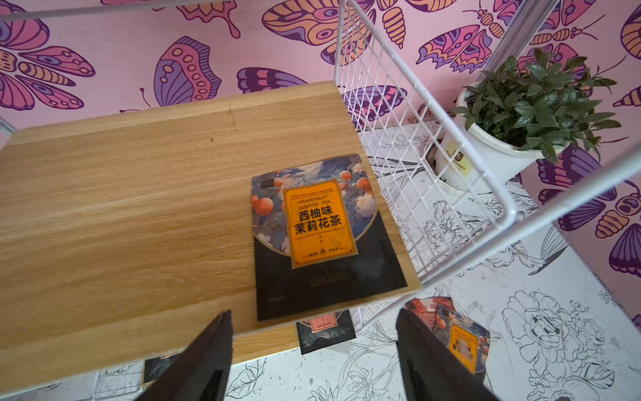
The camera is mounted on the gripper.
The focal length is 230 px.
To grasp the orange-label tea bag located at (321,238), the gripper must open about 3.8cm.
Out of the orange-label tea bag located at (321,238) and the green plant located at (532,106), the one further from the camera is the green plant.
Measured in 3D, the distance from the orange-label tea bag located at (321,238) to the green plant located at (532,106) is 36.4cm.
